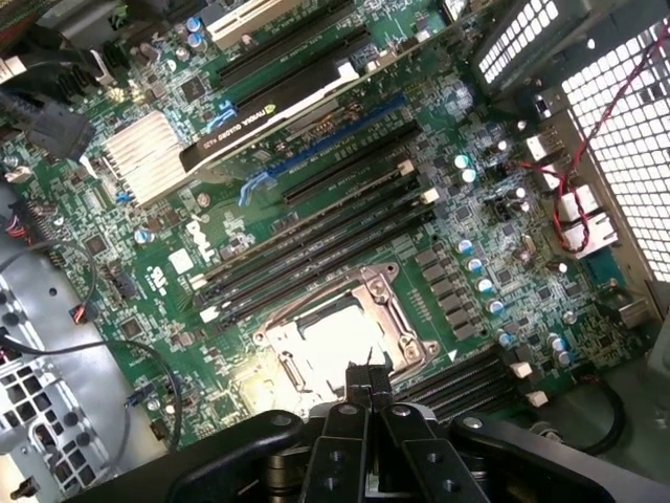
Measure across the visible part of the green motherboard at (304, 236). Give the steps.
Physical span ≈ 29.5 cm
Endpoints: (101, 334), (519, 133)
Apparent span = √((519 - 101)² + (334 - 133)²) = 464 px
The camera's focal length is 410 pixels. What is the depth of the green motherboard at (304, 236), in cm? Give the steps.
Depth = focal length × physical span / apparent span = 410 × 29.5 / 464 = 26.1 cm
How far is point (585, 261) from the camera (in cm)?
24.3
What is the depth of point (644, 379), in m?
0.231
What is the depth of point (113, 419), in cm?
29.7
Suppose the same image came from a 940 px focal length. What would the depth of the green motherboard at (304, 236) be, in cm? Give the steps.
Depth = focal length × physical span / apparent span = 940 × 29.5 / 464 = 59.8 cm
